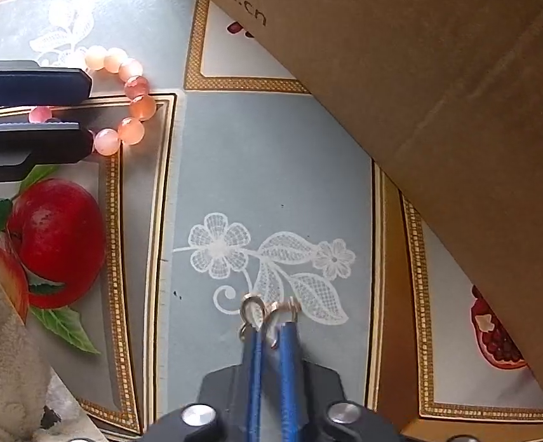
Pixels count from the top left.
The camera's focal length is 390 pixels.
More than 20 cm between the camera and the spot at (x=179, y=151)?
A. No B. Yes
A. No
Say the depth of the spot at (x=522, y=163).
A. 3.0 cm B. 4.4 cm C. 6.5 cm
C. 6.5 cm
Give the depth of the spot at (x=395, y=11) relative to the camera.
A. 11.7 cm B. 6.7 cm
B. 6.7 cm
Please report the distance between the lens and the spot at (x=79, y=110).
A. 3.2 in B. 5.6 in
B. 5.6 in
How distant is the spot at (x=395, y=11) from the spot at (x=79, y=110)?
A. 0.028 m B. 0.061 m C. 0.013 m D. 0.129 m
D. 0.129 m
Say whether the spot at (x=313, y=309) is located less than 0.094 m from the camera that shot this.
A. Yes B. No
B. No
